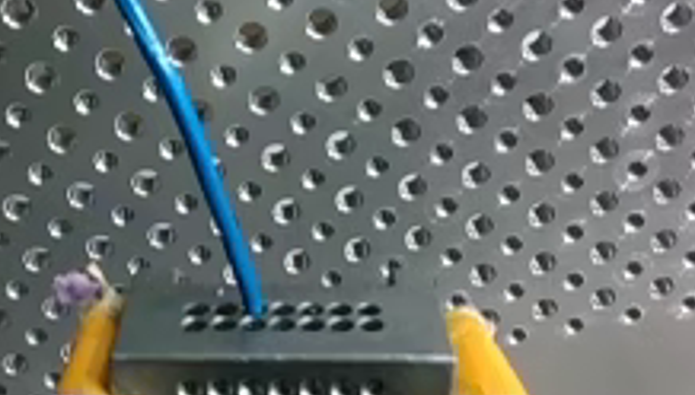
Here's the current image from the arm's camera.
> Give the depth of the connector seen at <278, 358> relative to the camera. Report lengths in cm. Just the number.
12
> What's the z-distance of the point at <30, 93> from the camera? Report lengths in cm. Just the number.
27
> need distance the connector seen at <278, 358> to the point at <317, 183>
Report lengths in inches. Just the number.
7
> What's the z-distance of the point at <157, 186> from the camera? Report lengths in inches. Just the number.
11
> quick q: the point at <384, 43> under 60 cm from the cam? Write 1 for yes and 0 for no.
1
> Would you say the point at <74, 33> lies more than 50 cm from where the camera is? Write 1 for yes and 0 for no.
0
